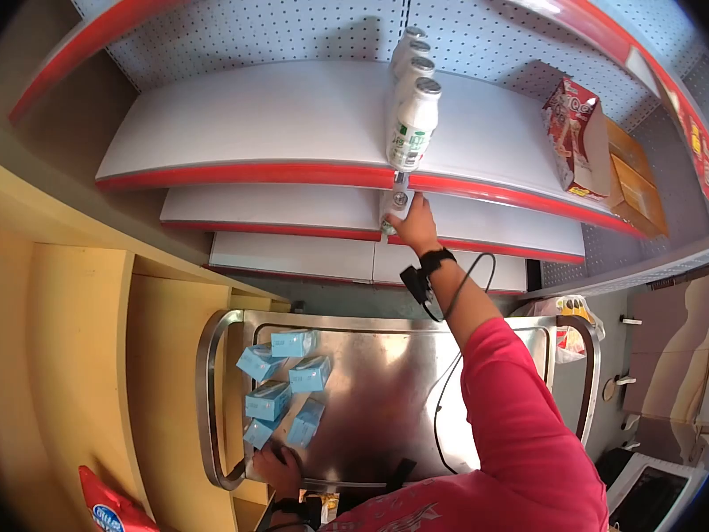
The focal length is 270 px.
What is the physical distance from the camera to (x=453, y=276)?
0.379 metres

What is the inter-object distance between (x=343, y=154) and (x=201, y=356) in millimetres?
385

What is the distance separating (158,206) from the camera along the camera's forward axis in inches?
26.24

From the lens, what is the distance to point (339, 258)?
1076 mm

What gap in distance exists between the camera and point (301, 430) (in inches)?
14.12

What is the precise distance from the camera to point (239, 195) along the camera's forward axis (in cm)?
66.9

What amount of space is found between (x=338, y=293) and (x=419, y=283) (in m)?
0.775

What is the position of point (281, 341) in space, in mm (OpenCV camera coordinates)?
(-110, 114, 389)

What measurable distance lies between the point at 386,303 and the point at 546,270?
0.785m

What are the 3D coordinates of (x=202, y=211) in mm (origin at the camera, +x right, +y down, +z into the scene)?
(-435, -155, 684)

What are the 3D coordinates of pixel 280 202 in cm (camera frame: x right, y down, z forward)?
(-19.1, -16.3, 67.4)

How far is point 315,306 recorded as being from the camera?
1.184 metres

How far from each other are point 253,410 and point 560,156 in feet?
2.317

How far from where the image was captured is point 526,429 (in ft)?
0.545

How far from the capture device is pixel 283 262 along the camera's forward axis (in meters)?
1.069

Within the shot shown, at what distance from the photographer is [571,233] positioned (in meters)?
0.677
